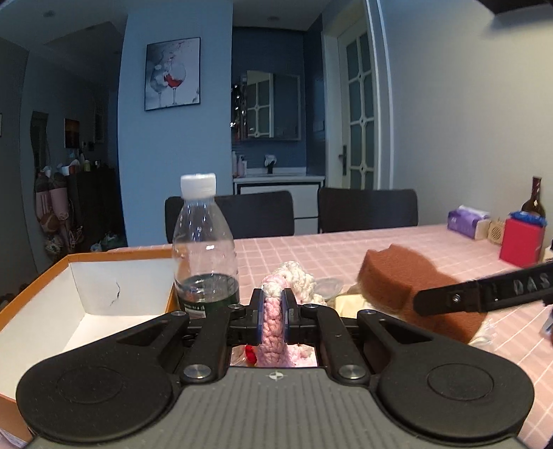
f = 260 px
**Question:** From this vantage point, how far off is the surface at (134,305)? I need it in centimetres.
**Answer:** The camera is 35.4 centimetres from the surface at (134,305).

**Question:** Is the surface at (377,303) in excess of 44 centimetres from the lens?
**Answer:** no

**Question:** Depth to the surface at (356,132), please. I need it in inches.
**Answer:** Roughly 72.2 inches from the viewpoint.

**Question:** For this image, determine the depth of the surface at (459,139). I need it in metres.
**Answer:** Depth: 0.833 metres.

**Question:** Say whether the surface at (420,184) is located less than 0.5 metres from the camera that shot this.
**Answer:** no

